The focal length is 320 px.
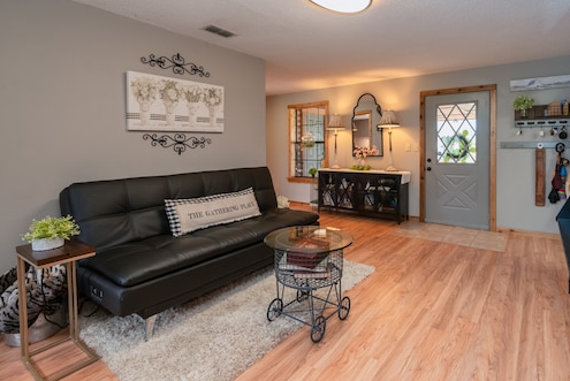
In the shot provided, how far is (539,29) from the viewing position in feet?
9.26

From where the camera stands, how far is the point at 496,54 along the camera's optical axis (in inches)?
143

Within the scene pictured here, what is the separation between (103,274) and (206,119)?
1858 mm

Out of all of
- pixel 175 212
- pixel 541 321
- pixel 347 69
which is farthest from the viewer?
pixel 347 69

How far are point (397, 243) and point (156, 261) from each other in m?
2.84

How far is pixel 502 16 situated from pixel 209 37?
9.02ft

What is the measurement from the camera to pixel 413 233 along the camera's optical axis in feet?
14.4

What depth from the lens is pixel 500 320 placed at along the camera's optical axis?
2.17 m

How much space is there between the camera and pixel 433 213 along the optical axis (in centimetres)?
489

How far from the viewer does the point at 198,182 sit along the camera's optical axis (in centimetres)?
326

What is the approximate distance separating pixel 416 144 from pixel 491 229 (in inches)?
63.9

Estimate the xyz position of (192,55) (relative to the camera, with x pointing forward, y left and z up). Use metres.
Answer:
(3.35, 0.93, 1.39)

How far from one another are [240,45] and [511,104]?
11.8ft

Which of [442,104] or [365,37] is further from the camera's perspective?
[442,104]

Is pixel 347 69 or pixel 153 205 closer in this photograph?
pixel 153 205

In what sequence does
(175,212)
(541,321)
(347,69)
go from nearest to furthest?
(541,321)
(175,212)
(347,69)

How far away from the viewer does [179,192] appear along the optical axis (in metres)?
3.10

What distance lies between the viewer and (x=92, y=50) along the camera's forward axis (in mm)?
2705

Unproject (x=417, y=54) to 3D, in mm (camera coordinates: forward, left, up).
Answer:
(3687, -1598, 1636)

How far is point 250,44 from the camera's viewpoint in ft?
11.5

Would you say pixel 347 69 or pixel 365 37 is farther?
pixel 347 69

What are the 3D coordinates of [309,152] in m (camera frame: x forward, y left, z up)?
(6.39, -0.50, 0.77)

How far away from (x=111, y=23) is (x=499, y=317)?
3.79m
